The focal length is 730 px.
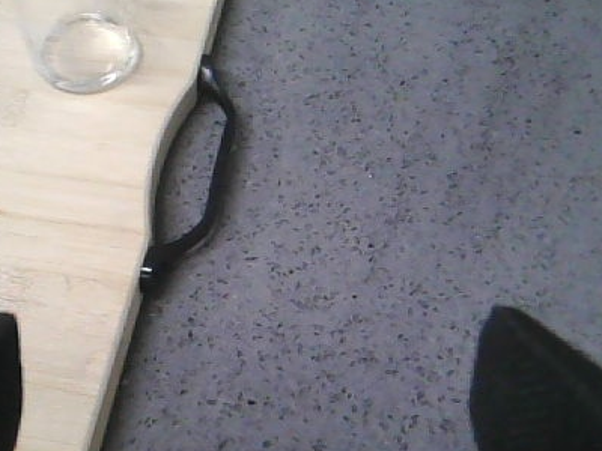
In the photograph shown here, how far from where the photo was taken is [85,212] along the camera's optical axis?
0.270 meters

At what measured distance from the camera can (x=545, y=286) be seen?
285 millimetres

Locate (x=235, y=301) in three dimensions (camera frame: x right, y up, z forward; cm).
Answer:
(-2.4, -2.8, 27.4)

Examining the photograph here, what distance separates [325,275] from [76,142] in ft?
0.366

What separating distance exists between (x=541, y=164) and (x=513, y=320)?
219 mm

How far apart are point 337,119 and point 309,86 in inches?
0.89

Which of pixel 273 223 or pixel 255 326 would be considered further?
pixel 273 223

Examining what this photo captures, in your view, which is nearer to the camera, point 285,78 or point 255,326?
point 255,326

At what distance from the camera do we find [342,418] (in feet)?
0.838

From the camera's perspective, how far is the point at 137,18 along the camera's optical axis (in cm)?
32.4

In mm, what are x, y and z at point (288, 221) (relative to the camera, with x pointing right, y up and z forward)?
(-5, 2, 293)

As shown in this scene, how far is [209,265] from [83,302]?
2.00 inches

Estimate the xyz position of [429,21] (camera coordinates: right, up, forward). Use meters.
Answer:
(0.063, 0.099, 0.357)

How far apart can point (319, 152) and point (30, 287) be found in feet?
0.421

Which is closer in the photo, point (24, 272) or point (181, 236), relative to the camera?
point (24, 272)

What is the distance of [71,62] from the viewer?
0.978 feet

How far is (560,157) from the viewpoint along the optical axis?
317mm

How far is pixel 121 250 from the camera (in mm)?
262

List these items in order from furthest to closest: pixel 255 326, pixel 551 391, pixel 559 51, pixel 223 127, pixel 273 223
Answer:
pixel 559 51
pixel 223 127
pixel 273 223
pixel 255 326
pixel 551 391

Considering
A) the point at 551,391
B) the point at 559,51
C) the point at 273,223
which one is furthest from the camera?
the point at 559,51

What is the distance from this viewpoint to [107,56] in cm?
30.5

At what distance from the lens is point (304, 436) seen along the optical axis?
25.1 centimetres
